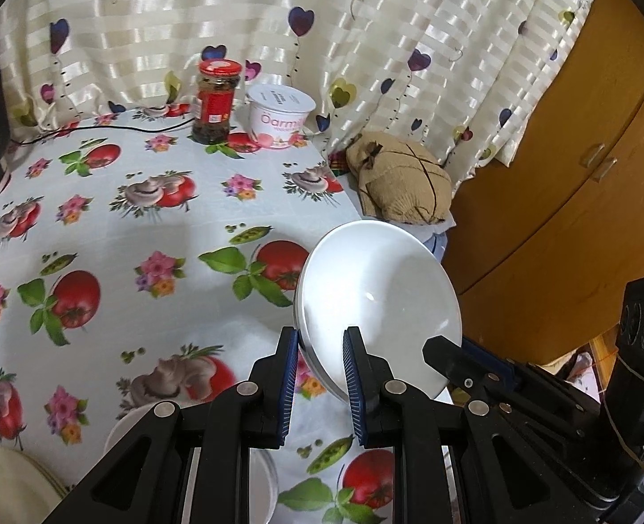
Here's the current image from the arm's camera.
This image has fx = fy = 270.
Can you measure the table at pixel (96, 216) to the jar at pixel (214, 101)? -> The real-world distance between the table at pixel (96, 216) and the jar at pixel (214, 101) is approximately 23.0 cm.
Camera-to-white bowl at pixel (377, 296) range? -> The white bowl at pixel (377, 296) has a depth from the camera of 18.0 cm.
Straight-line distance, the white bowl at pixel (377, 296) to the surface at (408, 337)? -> Measured in 3D, the distance from the white bowl at pixel (377, 296) to the surface at (408, 337) is 3.5 cm.
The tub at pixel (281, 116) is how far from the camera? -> The distance from the camera to the tub at pixel (281, 116) is 37.8 cm.
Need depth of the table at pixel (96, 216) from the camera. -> The table at pixel (96, 216) is at a depth of 25.2 cm.
